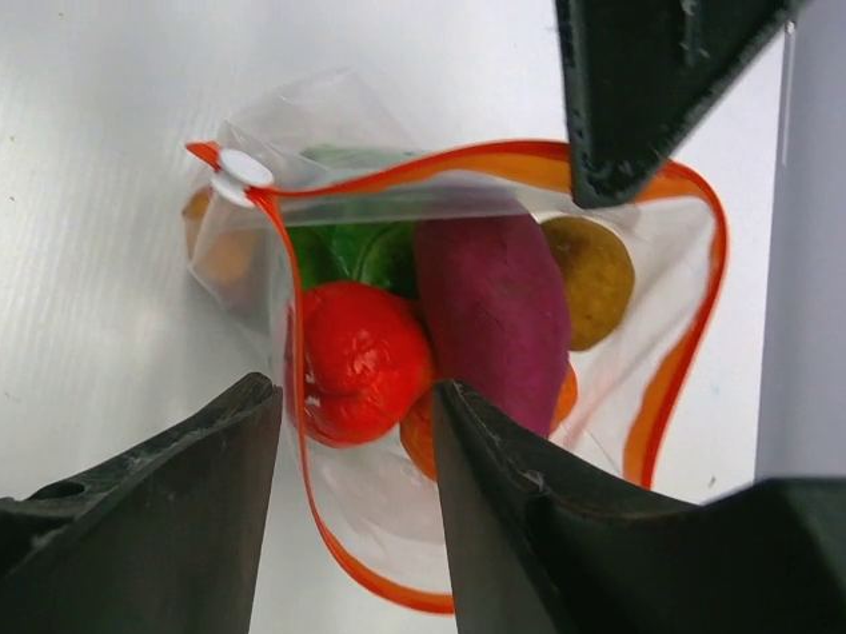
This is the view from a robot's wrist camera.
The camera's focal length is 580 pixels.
Question: Are the gripper fingertips closer than 2cm to the food near (370, 370)? Write 1 for yes and 0 for no.
Answer: 0

